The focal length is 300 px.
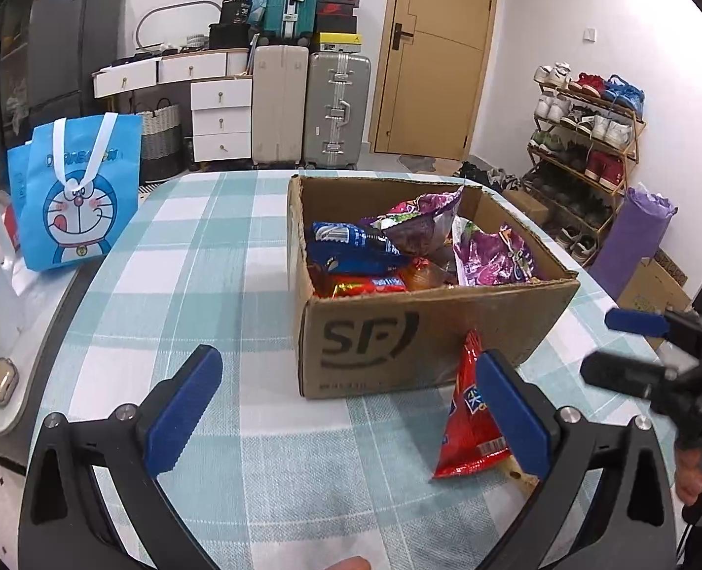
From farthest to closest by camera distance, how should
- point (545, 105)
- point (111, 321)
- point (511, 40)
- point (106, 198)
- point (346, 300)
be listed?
point (511, 40)
point (545, 105)
point (106, 198)
point (111, 321)
point (346, 300)

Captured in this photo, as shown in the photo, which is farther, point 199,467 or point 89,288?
point 89,288

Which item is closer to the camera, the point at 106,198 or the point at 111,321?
the point at 111,321

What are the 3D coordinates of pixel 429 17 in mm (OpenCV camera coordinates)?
(735, -2419, 1894)

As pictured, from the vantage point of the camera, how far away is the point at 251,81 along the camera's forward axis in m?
1.510

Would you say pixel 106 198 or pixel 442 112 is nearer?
pixel 106 198

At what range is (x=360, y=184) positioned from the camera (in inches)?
12.19

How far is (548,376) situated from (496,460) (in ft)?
0.497

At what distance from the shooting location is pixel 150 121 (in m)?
1.466

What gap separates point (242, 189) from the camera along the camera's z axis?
0.539m

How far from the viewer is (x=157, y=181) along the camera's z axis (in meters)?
1.728

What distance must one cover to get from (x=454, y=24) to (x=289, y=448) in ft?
10.769

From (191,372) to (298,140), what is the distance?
2035 millimetres

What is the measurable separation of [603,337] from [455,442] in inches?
12.99

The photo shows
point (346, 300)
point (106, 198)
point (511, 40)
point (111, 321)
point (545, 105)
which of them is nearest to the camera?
point (346, 300)

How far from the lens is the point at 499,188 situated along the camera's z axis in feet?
6.569

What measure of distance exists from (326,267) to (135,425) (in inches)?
6.87

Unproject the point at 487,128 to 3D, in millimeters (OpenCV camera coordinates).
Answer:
(1434, -1593, 2629)

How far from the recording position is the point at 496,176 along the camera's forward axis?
2177mm

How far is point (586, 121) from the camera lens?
1209 millimetres

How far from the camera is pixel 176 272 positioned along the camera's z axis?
13.36 inches

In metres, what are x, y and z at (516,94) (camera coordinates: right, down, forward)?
(1.554, -1.726, 2.106)

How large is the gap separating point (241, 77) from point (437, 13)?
77.30 inches
